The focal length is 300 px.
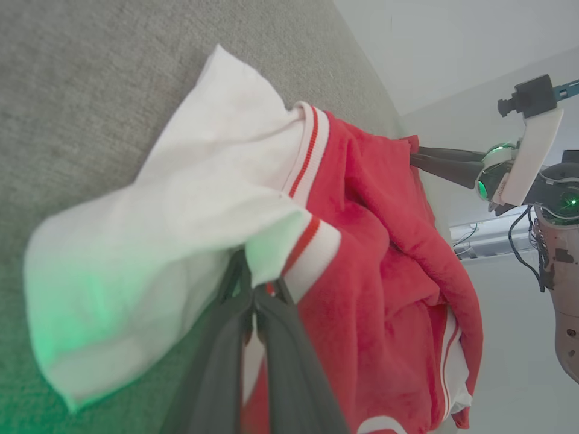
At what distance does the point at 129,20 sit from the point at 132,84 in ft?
0.078

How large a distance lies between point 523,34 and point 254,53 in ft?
2.147

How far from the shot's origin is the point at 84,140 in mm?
76

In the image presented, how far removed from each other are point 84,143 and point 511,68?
80.2 centimetres

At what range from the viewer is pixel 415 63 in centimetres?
61.3

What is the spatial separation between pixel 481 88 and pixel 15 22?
2.654 ft

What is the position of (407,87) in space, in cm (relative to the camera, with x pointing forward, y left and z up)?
(66.5, -25.2, 27.9)

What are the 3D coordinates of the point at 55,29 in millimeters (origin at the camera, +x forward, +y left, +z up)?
(74, 64, 52)

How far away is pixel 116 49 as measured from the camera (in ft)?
0.289

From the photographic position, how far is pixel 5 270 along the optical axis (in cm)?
5.8

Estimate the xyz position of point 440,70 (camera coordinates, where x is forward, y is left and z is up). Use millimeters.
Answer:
(629, -304, 297)

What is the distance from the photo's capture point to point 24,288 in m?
0.060

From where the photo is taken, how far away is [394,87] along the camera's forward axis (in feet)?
2.191

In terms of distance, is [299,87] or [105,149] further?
[299,87]

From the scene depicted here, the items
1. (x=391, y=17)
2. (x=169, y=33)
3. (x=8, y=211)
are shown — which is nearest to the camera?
(x=8, y=211)

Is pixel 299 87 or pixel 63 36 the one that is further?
pixel 299 87

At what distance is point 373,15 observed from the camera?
20.57 inches

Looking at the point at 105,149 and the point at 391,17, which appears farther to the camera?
the point at 391,17

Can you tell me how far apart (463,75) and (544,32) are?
0.139 m

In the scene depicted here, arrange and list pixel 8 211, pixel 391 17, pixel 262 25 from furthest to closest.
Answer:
pixel 391 17 → pixel 262 25 → pixel 8 211

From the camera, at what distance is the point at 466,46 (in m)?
0.582

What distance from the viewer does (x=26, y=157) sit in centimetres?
6.4

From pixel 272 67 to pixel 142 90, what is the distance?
8.9cm
